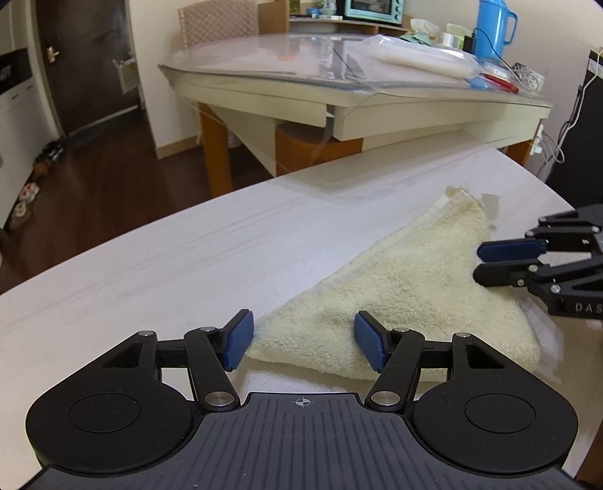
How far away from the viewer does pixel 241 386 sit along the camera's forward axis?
5.79 inches

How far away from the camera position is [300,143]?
1.003 feet

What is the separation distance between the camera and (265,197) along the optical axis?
266mm

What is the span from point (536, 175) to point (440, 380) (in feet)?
3.939

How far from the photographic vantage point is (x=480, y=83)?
1.217 feet

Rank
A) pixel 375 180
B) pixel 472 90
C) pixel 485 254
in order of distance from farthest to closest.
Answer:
pixel 472 90
pixel 375 180
pixel 485 254

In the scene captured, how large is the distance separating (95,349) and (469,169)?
1.449 feet

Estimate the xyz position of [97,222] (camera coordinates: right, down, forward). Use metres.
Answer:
(-1.073, -0.139, 1.196)

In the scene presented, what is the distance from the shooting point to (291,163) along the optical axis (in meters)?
0.331

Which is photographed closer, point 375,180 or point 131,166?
point 375,180

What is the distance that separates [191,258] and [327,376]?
0.137 metres

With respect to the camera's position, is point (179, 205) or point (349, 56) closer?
point (349, 56)

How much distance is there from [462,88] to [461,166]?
0.427 ft

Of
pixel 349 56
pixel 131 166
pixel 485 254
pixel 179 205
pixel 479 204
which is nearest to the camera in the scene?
pixel 485 254

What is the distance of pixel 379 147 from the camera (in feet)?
1.115

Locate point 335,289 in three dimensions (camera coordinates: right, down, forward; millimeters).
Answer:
(21, 25, 176)

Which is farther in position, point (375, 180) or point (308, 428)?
point (375, 180)

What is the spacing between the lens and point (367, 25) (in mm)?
1222

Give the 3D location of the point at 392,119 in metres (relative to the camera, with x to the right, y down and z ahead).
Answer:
(0.108, -0.154, 0.299)

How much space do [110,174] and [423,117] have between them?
1.896m

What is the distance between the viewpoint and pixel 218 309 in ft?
0.601

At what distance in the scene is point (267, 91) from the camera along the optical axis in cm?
27.3

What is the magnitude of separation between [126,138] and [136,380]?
8.190 ft
